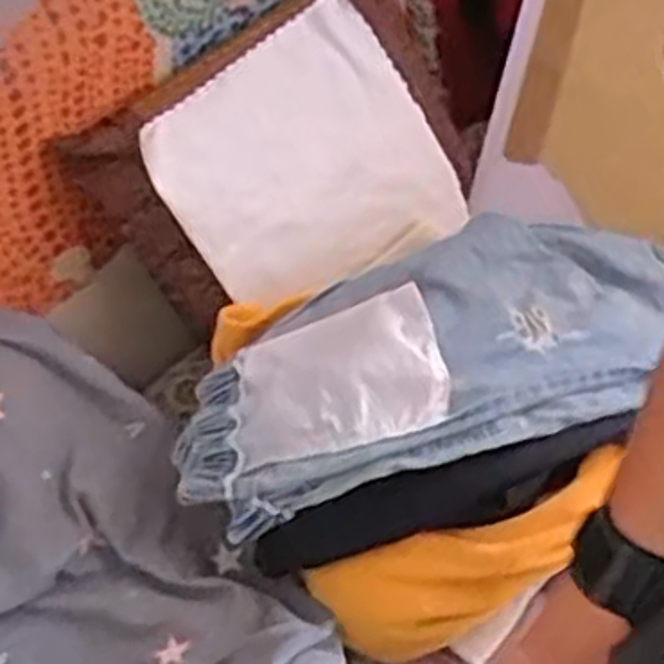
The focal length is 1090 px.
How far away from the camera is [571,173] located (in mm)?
1170

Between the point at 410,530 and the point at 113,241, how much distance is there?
1.445 feet

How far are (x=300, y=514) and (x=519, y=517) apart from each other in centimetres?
17.7

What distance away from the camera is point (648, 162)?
115.2 cm

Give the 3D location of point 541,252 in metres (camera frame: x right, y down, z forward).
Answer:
(0.192, -0.073, 0.988)

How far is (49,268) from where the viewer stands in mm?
1065

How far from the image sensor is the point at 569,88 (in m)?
1.168

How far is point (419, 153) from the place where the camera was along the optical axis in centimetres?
112.7

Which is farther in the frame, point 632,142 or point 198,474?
point 632,142

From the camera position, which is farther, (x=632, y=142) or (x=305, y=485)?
(x=632, y=142)

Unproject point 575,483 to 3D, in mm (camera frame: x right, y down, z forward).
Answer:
(196, 122, 858)

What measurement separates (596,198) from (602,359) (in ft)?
1.030

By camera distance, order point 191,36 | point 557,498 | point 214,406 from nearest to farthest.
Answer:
point 557,498
point 214,406
point 191,36

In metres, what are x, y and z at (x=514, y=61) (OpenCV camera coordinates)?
(0.199, -0.293, 1.183)

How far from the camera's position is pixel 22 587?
0.907m

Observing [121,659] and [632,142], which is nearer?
[121,659]

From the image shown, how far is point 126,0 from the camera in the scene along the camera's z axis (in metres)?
0.987

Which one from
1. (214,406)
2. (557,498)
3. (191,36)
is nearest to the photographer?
(557,498)

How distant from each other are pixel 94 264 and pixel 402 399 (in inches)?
15.20

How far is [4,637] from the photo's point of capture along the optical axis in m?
0.893

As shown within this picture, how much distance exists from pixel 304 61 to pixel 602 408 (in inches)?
17.82

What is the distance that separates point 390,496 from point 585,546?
369 millimetres

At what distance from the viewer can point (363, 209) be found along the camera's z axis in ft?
3.607
